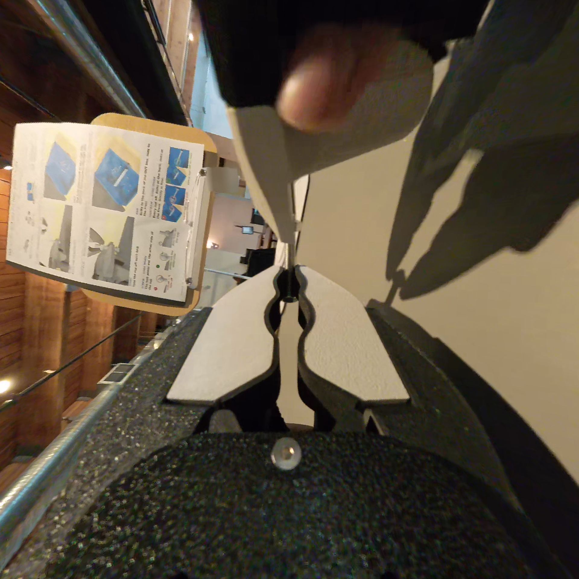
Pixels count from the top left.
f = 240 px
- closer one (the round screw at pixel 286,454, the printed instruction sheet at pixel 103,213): round screw
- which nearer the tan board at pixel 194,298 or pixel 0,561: tan board at pixel 194,298
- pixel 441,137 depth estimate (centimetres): 11.6
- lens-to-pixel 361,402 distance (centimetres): 6.4
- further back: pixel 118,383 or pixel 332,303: pixel 118,383
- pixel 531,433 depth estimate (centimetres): 6.7
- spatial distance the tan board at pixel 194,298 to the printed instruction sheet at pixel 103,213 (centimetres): 22.2
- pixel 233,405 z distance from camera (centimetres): 6.5
